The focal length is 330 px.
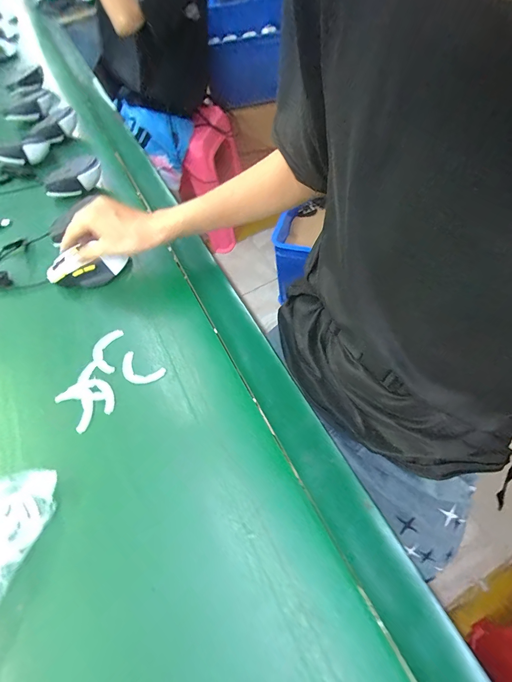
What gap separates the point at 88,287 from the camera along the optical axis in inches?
19.76

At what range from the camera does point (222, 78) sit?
1234 mm

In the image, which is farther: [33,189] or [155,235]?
[33,189]

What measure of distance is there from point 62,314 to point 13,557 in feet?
1.021

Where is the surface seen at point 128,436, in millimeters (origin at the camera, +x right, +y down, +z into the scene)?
(-152, 113, 386)

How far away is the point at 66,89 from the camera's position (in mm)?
883

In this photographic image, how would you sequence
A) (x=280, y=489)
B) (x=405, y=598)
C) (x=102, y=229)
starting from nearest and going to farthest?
(x=405, y=598) → (x=280, y=489) → (x=102, y=229)

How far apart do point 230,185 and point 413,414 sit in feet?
1.220

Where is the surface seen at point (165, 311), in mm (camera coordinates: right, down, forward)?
(-133, -43, 476)

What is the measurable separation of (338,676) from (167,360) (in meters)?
0.349

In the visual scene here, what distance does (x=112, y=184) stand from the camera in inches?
25.99

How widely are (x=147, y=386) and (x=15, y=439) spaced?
16.8 centimetres

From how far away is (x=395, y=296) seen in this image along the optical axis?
27.5 centimetres

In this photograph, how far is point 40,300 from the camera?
1.682ft

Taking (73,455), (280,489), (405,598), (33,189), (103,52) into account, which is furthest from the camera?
(103,52)

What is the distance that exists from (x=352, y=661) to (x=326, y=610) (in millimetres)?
36

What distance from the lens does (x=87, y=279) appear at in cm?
49.8

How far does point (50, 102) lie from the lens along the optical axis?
0.818m

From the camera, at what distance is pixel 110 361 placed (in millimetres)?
439

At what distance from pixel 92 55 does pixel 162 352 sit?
4.273ft

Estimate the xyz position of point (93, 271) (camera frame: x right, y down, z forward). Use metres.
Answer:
(-0.249, -0.106, 0.499)

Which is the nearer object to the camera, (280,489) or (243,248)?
(280,489)
